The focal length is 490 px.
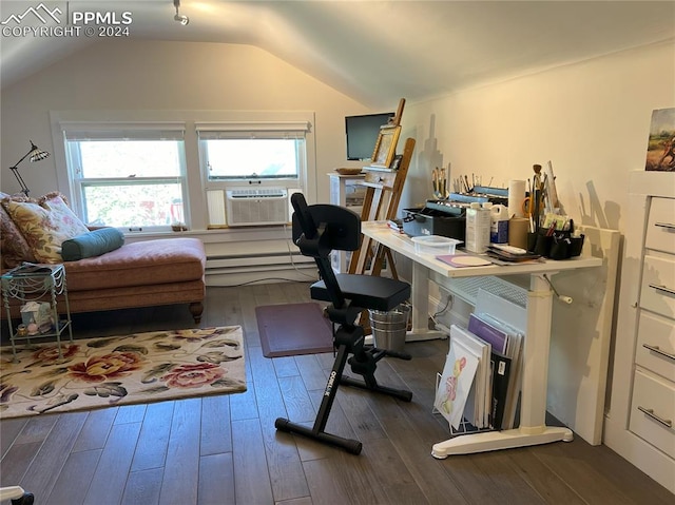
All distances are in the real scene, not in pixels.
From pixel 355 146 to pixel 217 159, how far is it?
1426 millimetres

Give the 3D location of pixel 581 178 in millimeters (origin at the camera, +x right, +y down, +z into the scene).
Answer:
(1023, -309, 2047)

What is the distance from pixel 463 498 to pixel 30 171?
4172 millimetres

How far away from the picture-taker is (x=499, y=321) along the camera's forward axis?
2240mm

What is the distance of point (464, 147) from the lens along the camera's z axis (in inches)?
118

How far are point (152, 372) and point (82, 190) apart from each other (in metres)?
2.35

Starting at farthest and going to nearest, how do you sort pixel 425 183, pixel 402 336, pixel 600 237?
pixel 425 183 > pixel 402 336 > pixel 600 237

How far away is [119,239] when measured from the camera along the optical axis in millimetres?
3699

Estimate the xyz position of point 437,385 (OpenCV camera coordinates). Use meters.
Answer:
(0.49, 0.65, 2.40)

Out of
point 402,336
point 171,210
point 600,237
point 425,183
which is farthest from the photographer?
point 171,210

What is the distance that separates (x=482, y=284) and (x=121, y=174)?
3311mm

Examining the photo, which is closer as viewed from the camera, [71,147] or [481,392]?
[481,392]

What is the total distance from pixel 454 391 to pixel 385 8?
182cm

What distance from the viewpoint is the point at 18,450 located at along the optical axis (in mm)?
2039

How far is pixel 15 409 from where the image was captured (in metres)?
2.34

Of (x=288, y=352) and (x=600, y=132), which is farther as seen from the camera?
(x=288, y=352)

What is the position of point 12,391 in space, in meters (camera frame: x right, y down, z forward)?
(-1.67, 0.72, 2.51)

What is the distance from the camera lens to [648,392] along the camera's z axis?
5.90 feet

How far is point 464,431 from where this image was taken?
208 cm

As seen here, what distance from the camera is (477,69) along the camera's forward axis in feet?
8.34

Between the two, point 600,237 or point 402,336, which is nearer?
point 600,237

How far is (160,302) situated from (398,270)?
1912mm

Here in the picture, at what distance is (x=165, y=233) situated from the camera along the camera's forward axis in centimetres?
446
